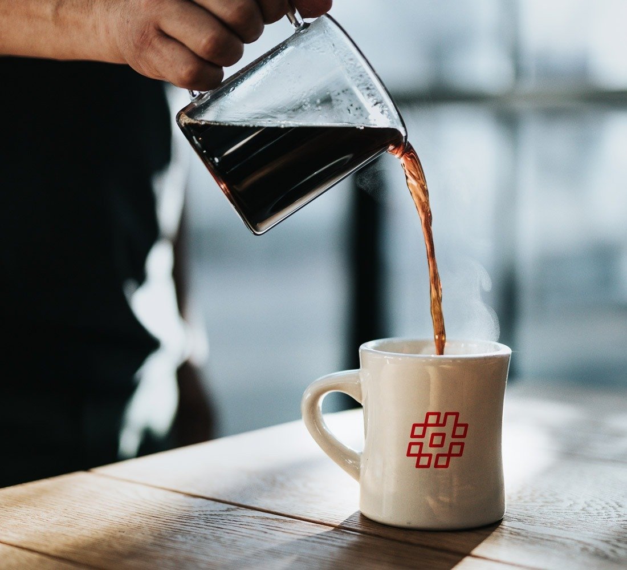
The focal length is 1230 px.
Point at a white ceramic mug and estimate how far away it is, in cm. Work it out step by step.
Location: (422, 431)
Endpoints: (381, 340), (465, 526)
Apparent size = sqrt((465 - 381)**2 + (526 - 340)**2) = 204 px
True size ~ 10.7 cm
Distance from the camera = focal length * true size / apparent size = 1230 * 10.7 / 204 = 64.5 cm
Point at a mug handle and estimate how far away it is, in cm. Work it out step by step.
Location: (319, 423)
Endpoints: (326, 375), (350, 476)
Apparent size = sqrt((350 - 326)**2 + (476 - 375)**2) = 104 px
True size ~ 5.7 cm
Distance from the camera = focal length * true size / apparent size = 1230 * 5.7 / 104 = 67.4 cm
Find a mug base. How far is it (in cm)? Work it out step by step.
Location: (434, 525)
Endpoints: (359, 512), (500, 521)
Apparent size = sqrt((500 - 359)**2 + (521 - 512)**2) = 141 px
True size ~ 7.3 cm
Distance from the camera = focal length * true size / apparent size = 1230 * 7.3 / 141 = 63.7 cm
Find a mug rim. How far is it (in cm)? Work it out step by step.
Location: (388, 352)
Endpoints: (359, 346), (511, 350)
Apparent size = sqrt((511 - 359)**2 + (350 - 346)**2) = 152 px
True size ~ 8.3 cm
Distance from the camera = focal length * true size / apparent size = 1230 * 8.3 / 152 = 67.2 cm
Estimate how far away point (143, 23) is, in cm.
68.3
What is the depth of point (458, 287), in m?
0.79
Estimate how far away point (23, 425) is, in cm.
88.9
